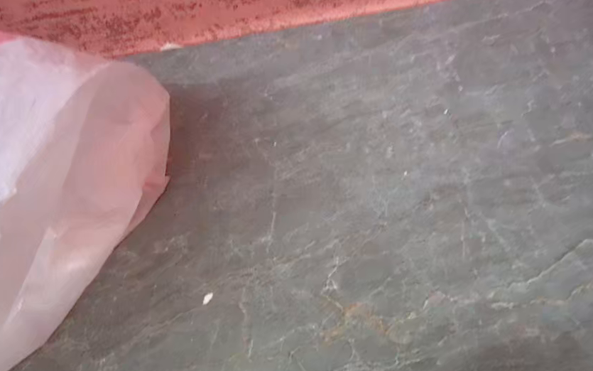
What's the depth to pixel x=579, y=82?
(A) 12.9 in
(B) 26.5 in
(C) 6.3 in
A
Is the separation between pixel x=501, y=135 and the camera under 8.4 in?
(A) No
(B) Yes
A
From the camera's point of view, which is nearer: pixel x=202, y=1 or pixel x=334, y=207?
(A) pixel x=334, y=207
(B) pixel x=202, y=1
A
Depth of pixel x=368, y=320 from the viewer?
(A) 20.9 in
(B) 5.0 in
(C) 10.2 in
C
I'd like the distance from the camera to pixel x=577, y=82.
(A) 23.4 in
(B) 12.9 in
B
I want to know how far pixel x=138, y=278 is from the camera.
(A) 13.3 in
(B) 7.6 in
A
Pixel x=579, y=82 to pixel x=368, y=320, how far?
(A) 4.2 in
(B) 8.9 in
(C) 6.1 in
B
